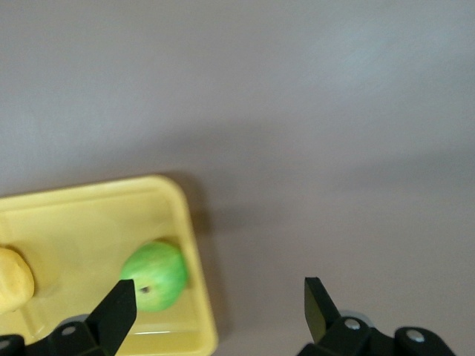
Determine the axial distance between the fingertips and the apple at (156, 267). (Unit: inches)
Approx. 6.3 in.
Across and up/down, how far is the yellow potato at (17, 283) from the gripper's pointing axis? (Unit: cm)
Move the gripper 29.1 cm left and 10.9 cm down.
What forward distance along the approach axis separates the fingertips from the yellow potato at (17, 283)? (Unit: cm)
Still 21.7 cm.
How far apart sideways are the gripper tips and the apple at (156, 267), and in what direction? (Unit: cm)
Around 8.3 cm left.
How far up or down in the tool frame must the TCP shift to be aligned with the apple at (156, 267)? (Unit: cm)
The gripper's vertical error to the apple at (156, 267), expressed in its own frame, is 6.1 cm down.
